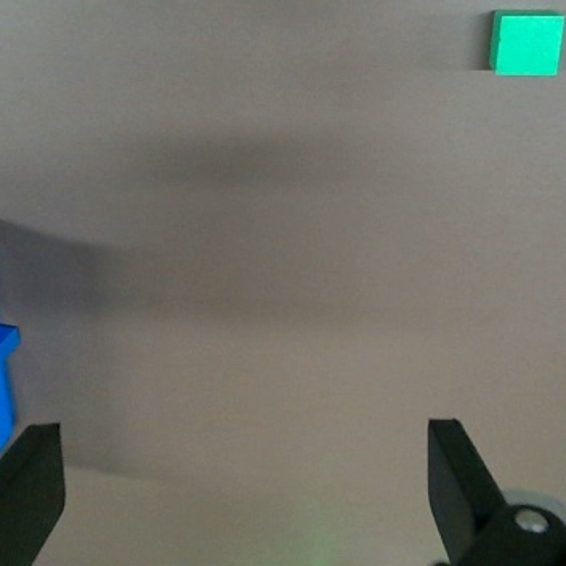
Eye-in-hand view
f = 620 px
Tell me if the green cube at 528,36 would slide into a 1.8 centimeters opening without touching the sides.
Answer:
No
